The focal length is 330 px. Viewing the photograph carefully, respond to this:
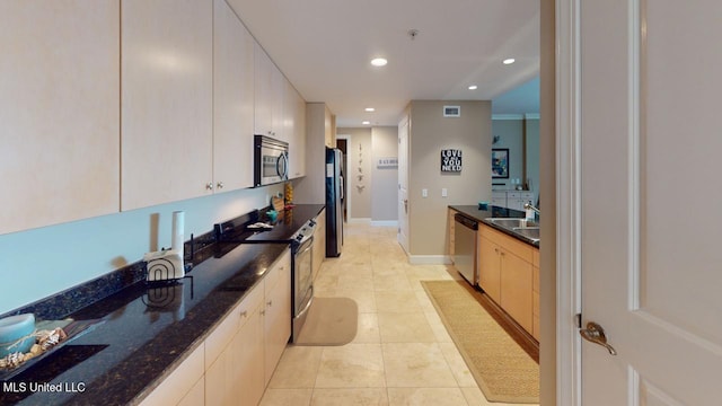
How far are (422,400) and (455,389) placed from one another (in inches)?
10.2

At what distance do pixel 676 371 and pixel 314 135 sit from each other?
4.94 meters

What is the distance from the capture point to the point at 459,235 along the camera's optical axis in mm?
4449

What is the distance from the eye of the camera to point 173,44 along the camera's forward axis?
1.47 m

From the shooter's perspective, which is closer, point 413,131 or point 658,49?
point 658,49

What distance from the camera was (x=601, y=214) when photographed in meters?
0.95

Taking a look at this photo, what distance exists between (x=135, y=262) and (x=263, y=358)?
90 centimetres

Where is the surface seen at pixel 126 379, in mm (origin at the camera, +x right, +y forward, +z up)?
(-625, 878, -472)

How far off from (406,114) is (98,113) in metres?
4.92

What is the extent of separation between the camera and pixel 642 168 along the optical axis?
2.72ft

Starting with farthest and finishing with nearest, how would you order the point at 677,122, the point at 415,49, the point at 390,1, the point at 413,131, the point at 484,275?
the point at 413,131
the point at 484,275
the point at 415,49
the point at 390,1
the point at 677,122

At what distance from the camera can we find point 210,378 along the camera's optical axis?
1275 millimetres

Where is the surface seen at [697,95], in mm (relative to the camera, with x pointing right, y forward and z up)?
(723, 706, 231)

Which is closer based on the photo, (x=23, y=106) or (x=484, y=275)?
(x=23, y=106)

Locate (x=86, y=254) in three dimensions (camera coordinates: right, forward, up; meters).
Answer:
(-1.15, 1.37, -0.21)

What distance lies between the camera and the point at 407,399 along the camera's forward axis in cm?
207

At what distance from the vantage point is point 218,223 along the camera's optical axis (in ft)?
8.51

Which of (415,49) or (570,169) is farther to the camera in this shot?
(415,49)

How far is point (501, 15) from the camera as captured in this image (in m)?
2.33

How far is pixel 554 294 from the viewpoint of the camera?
1.21m

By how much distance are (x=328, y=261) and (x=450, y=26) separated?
384 centimetres

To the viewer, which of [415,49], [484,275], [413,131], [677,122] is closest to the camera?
[677,122]

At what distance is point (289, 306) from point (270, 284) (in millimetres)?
632
